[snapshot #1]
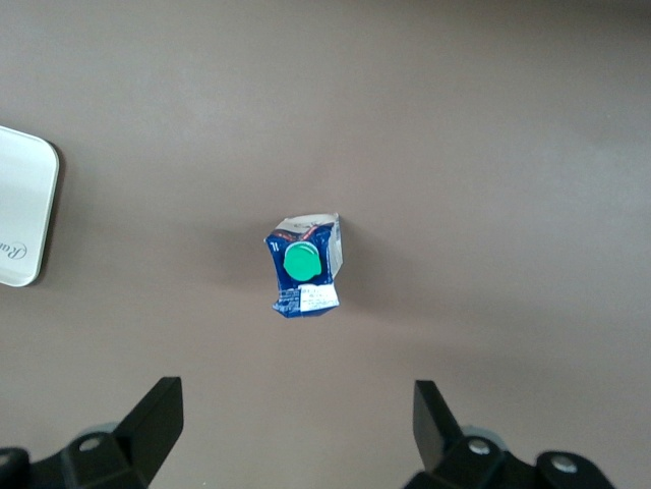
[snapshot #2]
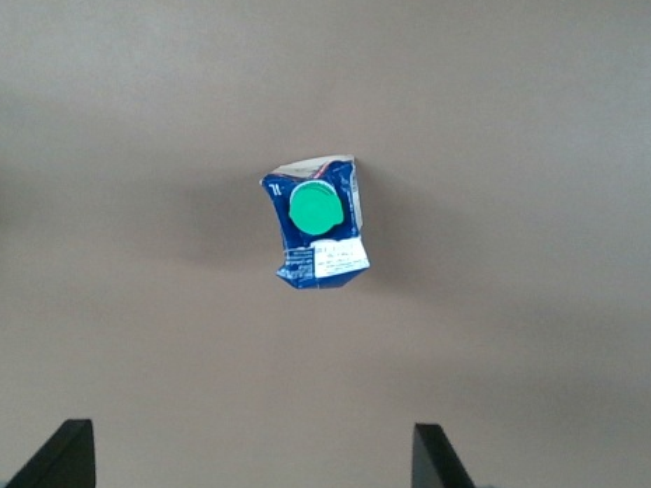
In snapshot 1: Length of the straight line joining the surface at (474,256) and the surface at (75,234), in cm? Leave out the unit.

56

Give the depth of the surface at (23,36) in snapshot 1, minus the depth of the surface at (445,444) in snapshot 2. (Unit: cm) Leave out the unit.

39

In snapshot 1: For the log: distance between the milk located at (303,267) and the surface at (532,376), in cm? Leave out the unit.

41

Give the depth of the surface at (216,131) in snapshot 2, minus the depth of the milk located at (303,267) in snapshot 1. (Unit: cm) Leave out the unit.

19

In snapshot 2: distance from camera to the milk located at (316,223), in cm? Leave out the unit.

34

